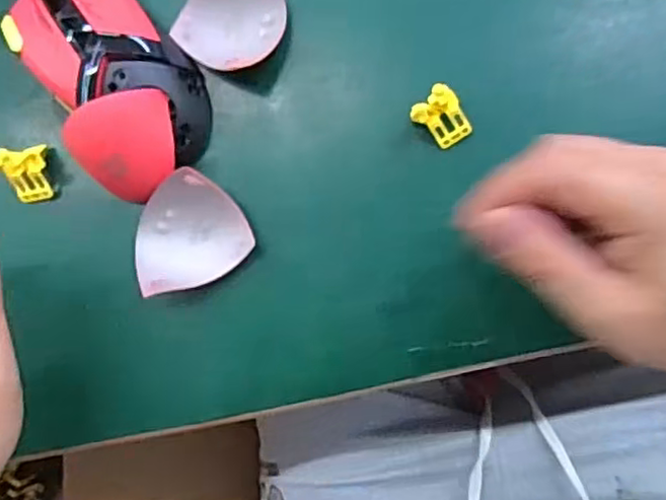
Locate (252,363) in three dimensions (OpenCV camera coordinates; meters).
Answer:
(-0.040, 0.060, 0.346)

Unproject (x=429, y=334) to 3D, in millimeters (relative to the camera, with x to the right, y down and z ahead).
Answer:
(53, 45, 338)

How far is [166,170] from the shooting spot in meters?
0.338

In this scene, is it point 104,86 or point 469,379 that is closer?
point 104,86

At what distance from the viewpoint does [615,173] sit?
9.16 inches

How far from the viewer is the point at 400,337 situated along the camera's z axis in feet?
1.117

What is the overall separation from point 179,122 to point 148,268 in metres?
0.077

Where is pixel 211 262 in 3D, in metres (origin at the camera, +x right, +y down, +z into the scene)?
(-0.062, 0.006, 0.347)

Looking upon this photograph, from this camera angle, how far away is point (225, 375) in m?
0.344

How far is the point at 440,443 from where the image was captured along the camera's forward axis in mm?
465

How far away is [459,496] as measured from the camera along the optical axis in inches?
17.84

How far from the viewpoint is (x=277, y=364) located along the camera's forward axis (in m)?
0.346

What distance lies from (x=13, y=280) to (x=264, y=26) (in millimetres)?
191

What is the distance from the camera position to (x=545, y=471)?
1.484 feet

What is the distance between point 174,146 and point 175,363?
11.2 cm

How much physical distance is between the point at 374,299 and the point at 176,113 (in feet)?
0.462

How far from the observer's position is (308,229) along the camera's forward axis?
352 millimetres

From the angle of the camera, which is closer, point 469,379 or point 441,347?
point 441,347

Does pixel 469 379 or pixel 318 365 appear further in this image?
pixel 469 379

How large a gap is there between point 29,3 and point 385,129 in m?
0.195
